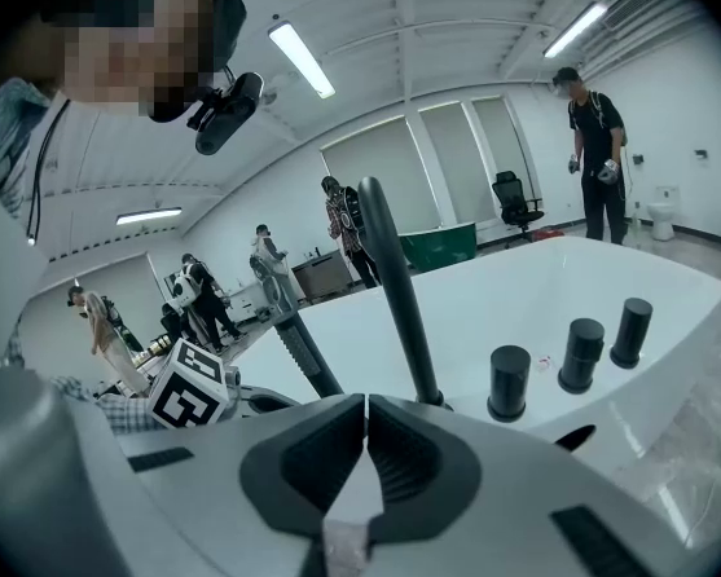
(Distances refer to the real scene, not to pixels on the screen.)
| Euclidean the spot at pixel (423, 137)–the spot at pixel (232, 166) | 327 centimetres |
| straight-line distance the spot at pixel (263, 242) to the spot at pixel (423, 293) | 266 centimetres |
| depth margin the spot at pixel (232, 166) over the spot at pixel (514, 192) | 43 centimetres |
